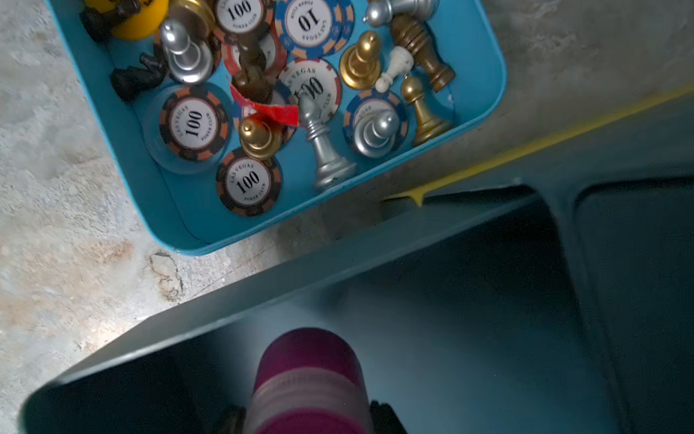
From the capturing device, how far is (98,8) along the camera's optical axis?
0.17 meters

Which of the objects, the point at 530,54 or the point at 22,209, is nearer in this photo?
the point at 22,209

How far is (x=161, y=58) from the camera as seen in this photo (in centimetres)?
18.6

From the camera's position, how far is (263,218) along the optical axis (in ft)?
0.67

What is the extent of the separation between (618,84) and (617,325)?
23.9cm

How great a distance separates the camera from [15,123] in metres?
0.18

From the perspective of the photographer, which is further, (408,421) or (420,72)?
(420,72)

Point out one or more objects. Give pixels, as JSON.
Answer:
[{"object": "open teal drawer", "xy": [463, 343]}]

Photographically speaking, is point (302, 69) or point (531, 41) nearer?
point (302, 69)

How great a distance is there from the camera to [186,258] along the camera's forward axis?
19.8 centimetres

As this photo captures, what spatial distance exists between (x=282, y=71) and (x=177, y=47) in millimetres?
60

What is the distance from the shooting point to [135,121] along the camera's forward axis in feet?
0.60

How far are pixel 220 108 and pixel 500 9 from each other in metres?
0.18

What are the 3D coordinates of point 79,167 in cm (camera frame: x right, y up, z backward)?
(-16.2, 2.8, -18.4)

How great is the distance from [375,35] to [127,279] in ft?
0.66

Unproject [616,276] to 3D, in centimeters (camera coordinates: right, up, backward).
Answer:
(4.8, -1.0, -6.8)

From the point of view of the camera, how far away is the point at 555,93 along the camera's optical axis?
242 millimetres

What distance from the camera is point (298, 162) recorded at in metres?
0.21
